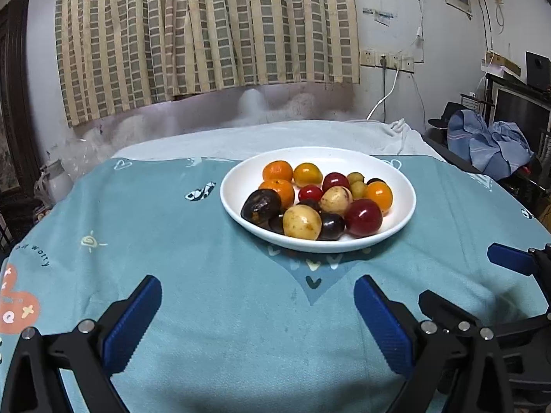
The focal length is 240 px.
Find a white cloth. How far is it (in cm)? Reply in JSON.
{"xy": [257, 137], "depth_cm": 57.4}
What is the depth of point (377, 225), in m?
0.22
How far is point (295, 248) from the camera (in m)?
0.21
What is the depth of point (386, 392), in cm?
11.0
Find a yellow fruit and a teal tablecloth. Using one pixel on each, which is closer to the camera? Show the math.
Yellow fruit: at (302, 222), depth: about 21.3 cm
Teal tablecloth: at (179, 257), depth: about 24.7 cm
Depths: 21.3 < 24.7
Closer to the camera: yellow fruit
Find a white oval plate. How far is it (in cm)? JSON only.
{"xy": [401, 191], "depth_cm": 27.9}
